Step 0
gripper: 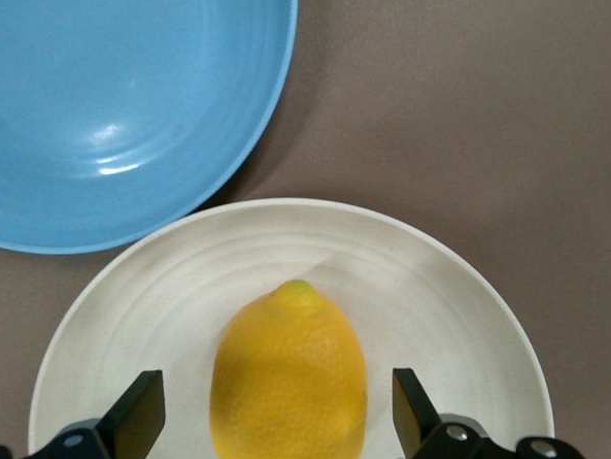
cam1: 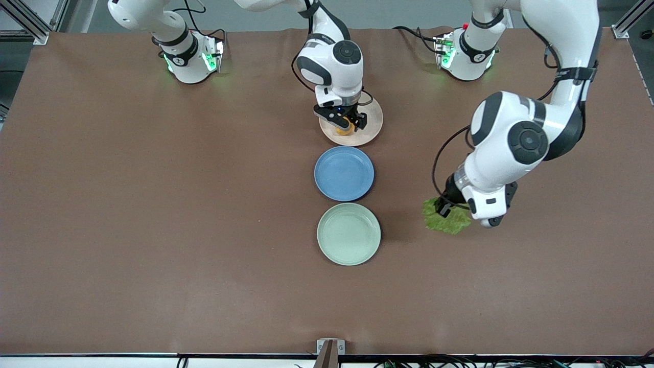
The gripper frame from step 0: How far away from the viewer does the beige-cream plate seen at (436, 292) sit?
168 millimeters
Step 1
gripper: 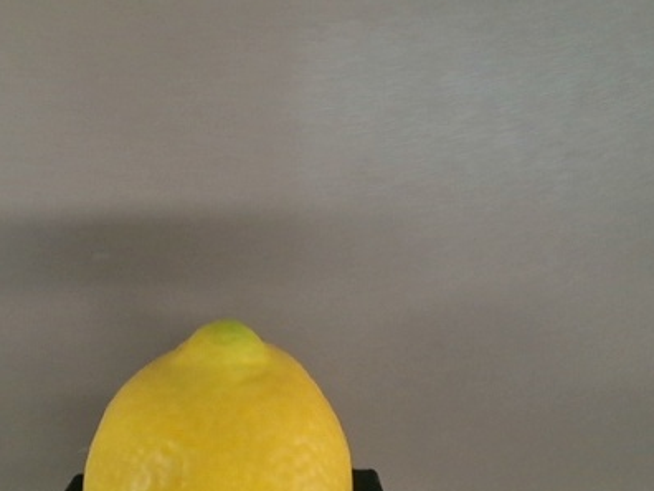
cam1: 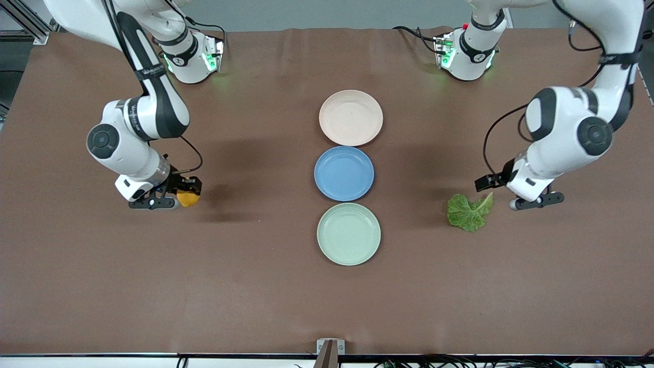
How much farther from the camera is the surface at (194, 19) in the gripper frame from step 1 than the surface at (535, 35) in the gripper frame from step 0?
62 millimeters
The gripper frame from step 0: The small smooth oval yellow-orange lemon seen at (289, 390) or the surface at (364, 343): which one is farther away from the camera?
the surface at (364, 343)
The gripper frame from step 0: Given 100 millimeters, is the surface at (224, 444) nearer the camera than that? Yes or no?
no
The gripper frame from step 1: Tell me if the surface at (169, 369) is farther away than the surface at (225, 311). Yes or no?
no
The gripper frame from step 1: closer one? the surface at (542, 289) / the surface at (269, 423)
the surface at (269, 423)
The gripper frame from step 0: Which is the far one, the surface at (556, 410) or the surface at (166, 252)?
the surface at (556, 410)
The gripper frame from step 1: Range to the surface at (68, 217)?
243 millimeters
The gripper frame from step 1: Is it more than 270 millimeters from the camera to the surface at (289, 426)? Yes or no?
no
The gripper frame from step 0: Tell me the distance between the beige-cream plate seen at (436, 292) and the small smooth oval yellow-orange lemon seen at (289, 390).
75 millimeters
